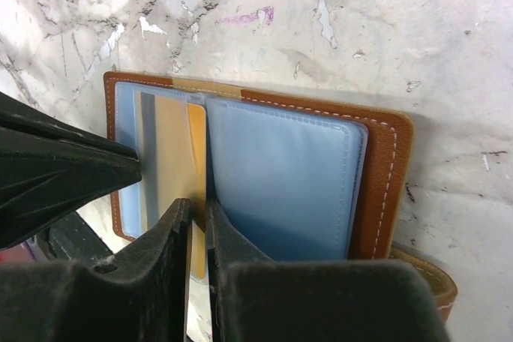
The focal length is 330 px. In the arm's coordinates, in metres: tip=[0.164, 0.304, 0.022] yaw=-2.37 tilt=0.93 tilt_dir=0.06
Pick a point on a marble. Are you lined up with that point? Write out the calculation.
Marble: pixel (409, 47)
Where the gripper would land, going straight down: (212, 199)
Offset right in the image ≈ 0.073 m
Offset up in the image ≈ 0.067 m
Image right, in the arm's axes = (cos(yaw), sin(yaw)) = (cos(-2.37), sin(-2.37)) = (-0.717, -0.697)
Image up, in the arm's axes = (-sin(yaw), cos(yaw)) = (0.697, -0.717)
Move = offset right × image right + offset up × image up = 0.073 × (-0.717, -0.697) + 0.067 × (0.697, -0.717) = (-0.006, -0.099) m
New position = tip + move = (0.164, 0.304) + (-0.006, -0.099) = (0.158, 0.205) m
Length of the move = √((-0.006)² + (-0.099)²) = 0.099 m
Lined up (within 0.02 m)? 0.099 ≥ 0.02, so no
